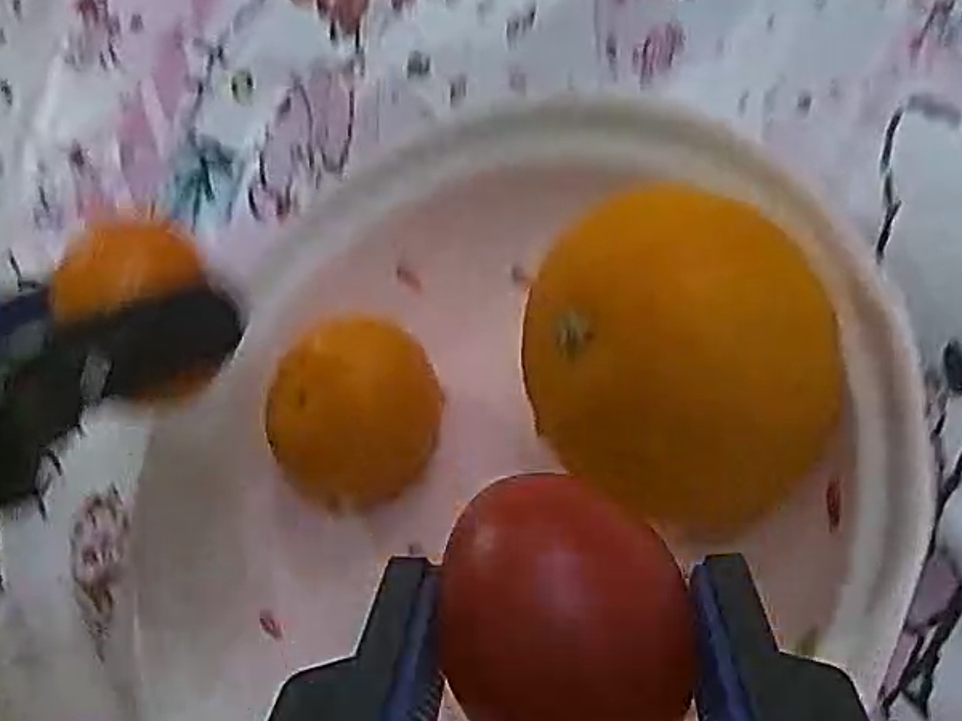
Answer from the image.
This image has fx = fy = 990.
Suppose the small mandarin seen at (x=353, y=409) is centered in the frame; which way should the camera turn to center the red tomato seen at (x=571, y=683) instead, left or right?

Right.

Which of the red tomato seen at (x=571, y=683) or the small mandarin seen at (x=353, y=409) could a straight wire from the camera reach using the shorter length?

The red tomato.

If you tore the picture into two strips with a vertical tear separating the small mandarin seen at (x=353, y=409) from the red tomato seen at (x=571, y=683), which strip would the small mandarin seen at (x=353, y=409) be on, the right or left strip?

Left.

If the photo is rotated 90 degrees clockwise, which ends up farther left: the small mandarin seen at (x=353, y=409) or the red tomato seen at (x=571, y=683)?

The red tomato.

